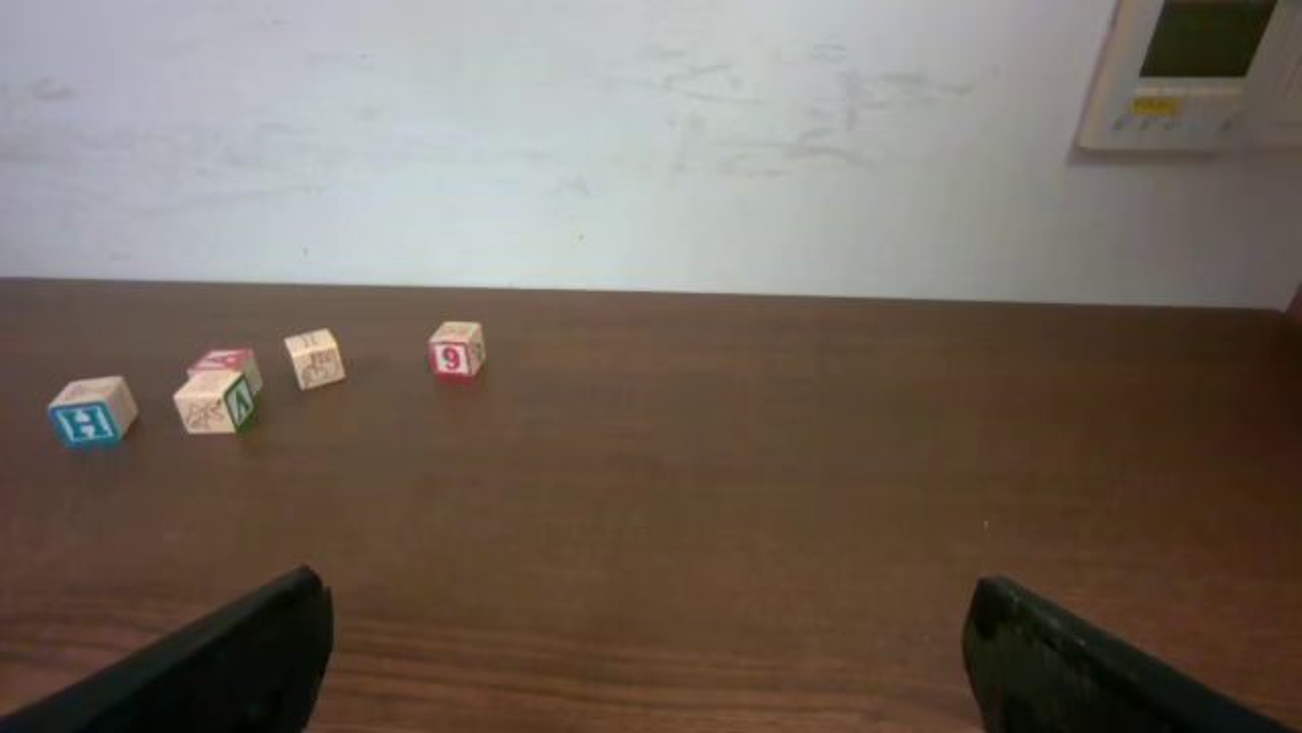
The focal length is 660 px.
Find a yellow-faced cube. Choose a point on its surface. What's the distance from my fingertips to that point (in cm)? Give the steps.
Where the fingertips would meet: pixel (643, 607), depth: about 9.5 cm
Yellow-faced cube: pixel (314, 349), depth: about 46.3 cm
Forward = object depth - fingertip depth = 46.3 - 9.5 = 36.8 cm
Right of the fingertips: about -23.3 cm
Down from the fingertips: about -4.6 cm
Distance = sqrt(forward^2 + right^2 + down^2) = sqrt(36.8^2 + (-23.3)^2 + (-4.6)^2) = 43.8 cm
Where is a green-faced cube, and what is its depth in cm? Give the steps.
Pixel: (214, 398)
Edges: (214, 371), (214, 432)
Size in pixels = 432 - 371 = 61 px
Real size: about 3.9 cm
Depth = focal length * real size / size in pixels = 660 * 3.9 / 61 = 42.2 cm
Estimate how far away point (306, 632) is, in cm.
8.8
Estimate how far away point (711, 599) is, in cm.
31.2
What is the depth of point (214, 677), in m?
0.070
